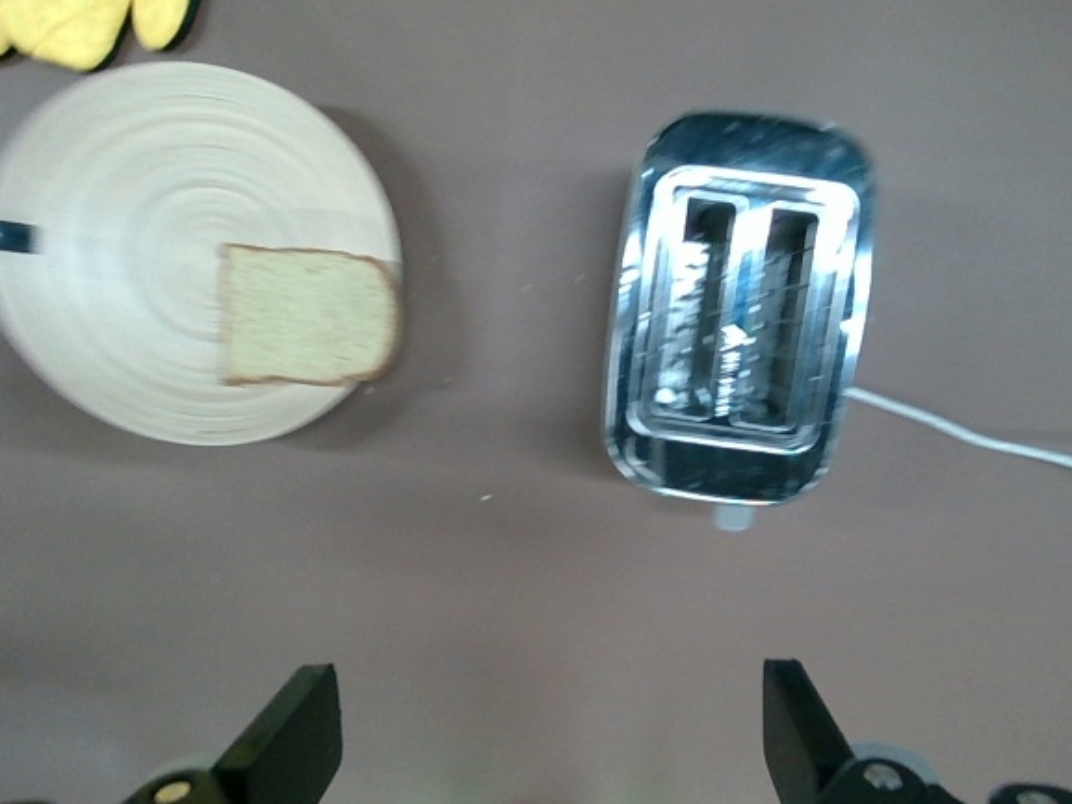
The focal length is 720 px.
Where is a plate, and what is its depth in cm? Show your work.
Position in the image: (155, 164)
Edges: (200, 65), (200, 444)
Size in the image = 444 - 65 = 379 px
True size ~ 32.5 cm
Depth = focal length * true size / size in the image = 720 * 32.5 / 379 = 61.7 cm
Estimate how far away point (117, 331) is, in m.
0.640
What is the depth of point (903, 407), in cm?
62.9
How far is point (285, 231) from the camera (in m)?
0.632
